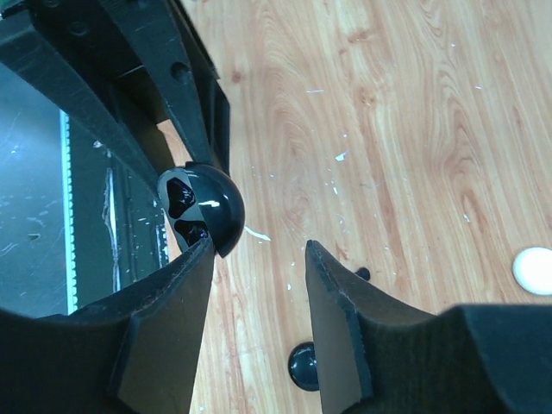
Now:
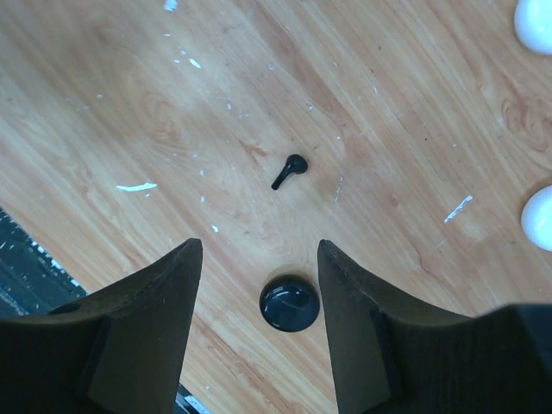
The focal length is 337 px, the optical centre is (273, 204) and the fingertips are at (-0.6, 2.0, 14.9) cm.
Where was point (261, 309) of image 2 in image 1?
[289, 362]
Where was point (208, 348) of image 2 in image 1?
[225, 373]
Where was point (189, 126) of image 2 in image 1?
[312, 219]
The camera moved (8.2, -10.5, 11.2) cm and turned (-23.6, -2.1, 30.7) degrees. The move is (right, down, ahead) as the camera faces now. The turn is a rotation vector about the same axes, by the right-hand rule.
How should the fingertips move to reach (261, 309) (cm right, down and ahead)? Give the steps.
Same point in image 1: (289, 362)
Lens distortion: small
Corrected for the turn = (289, 362) rotated by (23.6, 2.1, -30.7) degrees = (336, 189)
Shift in y = 189 - 309 = -120 px
Pixels from centre = 189 - 204 = -15 px
Depth = (focal length · move down - pixels from centre · move ahead) / shift = (337 · (-10.5) - (-15) · 11.2) / (-120) = (-3538.5 - (-168)) / (-120) = -3370.5 / (-120) = 28.1 cm
Right of the camera = (x - centre x) · depth / focal length = (261 - 273) · 28.1 / 337 = -1.0 cm
Down from the camera = (y - centre y) · depth / focal length = (309 - 204) · 28.1 / 337 = 8.8 cm
Offset = (right, down, depth) - fingertips = (-1.0, 8.8, 28.1) - (-0.6, 2.0, 14.9) = (-0.4, 6.8, 13.2) cm
Between the fingers? no
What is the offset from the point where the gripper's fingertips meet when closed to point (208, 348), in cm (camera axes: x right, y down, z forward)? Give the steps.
Same point in image 1: (225, 373)
Lens distortion: small
Corrected for the turn = (225, 373) rotated by (23.6, 2.1, -30.7) degrees = (290, 225)
Shift in y = 225 - 348 = -123 px
Pixels from centre = 225 - 204 = 21 px
Depth = (focal length · move down - pixels from centre · move ahead) / shift = (337 · (-10.5) - 21 · 11.2) / (-123) = (-3538.5 - 235.2) / (-123) = -3773.7 / (-123) = 30.7 cm
Right of the camera = (x - centre x) · depth / focal length = (208 - 273) · 30.7 / 337 = -5.9 cm
Down from the camera = (y - centre y) · depth / focal length = (348 - 204) · 30.7 / 337 = 13.1 cm
Offset = (right, down, depth) - fingertips = (-5.9, 13.1, 30.7) - (-0.6, 2.0, 14.9) = (-5.3, 11.1, 15.8) cm
Between the fingers? no
